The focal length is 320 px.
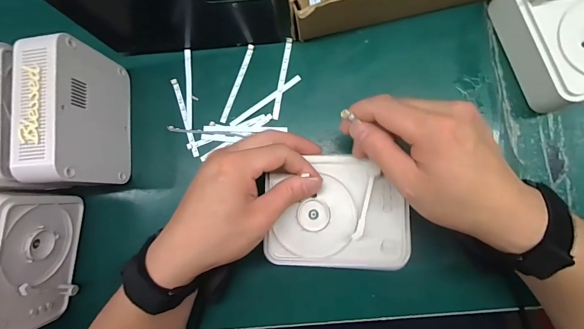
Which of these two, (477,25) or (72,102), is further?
(477,25)

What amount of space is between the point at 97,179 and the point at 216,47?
7.15 inches

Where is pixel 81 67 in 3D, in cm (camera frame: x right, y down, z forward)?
(-18.9, -8.8, 29.0)

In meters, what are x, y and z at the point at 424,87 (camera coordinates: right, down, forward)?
(0.134, -0.078, 0.326)

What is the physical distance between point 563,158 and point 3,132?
1.627 ft

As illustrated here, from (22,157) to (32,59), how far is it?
0.081 metres

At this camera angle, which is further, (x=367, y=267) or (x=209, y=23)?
(x=209, y=23)

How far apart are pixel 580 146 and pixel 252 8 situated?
1.156ft

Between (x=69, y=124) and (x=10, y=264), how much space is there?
0.127 meters

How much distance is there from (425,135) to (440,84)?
0.145 meters

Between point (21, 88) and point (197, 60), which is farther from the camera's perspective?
point (197, 60)

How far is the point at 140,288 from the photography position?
235 millimetres

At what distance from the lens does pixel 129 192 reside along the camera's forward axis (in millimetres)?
349

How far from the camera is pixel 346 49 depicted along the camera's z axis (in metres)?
0.341

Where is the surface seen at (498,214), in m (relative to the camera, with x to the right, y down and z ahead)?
(0.134, 0.033, 0.209)

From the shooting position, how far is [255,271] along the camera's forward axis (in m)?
0.339

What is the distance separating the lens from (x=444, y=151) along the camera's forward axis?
205 mm

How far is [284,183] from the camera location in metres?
0.263

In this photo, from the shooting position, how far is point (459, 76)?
1.062 feet

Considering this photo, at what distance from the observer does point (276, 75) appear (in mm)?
343

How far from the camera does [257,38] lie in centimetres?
34.8
